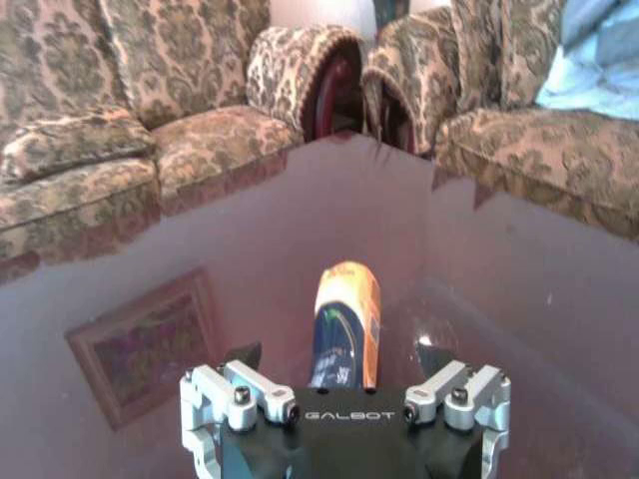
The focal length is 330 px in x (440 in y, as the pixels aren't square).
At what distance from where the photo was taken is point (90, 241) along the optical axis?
0.64 m

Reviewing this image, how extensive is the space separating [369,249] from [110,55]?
145.5 cm

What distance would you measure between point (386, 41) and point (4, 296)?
1130 mm

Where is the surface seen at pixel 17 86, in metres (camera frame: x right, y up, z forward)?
(-1.172, 0.454, 1.245)

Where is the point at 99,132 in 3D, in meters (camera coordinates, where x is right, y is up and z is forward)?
(-0.753, 0.283, 1.089)

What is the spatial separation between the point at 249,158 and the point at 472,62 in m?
0.79

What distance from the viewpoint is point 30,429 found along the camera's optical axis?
0.34 metres

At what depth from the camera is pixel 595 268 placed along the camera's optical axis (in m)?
0.41

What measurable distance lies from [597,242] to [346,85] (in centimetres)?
101.5

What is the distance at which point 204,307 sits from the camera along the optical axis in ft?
1.50

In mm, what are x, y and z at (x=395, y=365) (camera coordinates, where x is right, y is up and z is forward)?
(80, -99, 349)

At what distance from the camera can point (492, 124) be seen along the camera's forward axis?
974 millimetres

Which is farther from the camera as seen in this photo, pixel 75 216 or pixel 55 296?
pixel 75 216

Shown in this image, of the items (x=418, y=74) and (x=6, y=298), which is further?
(x=418, y=74)

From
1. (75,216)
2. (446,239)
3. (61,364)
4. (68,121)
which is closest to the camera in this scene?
(61,364)

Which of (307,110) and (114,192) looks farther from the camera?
(307,110)

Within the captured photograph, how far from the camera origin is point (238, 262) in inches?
20.54

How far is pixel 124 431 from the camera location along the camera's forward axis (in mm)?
327

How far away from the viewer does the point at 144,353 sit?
40.5 centimetres

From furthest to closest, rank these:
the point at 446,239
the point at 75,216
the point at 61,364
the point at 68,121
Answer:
the point at 68,121
the point at 75,216
the point at 446,239
the point at 61,364

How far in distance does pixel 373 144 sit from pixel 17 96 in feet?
4.59

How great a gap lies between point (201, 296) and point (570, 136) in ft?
3.09

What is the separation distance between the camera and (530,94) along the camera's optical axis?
1.00m
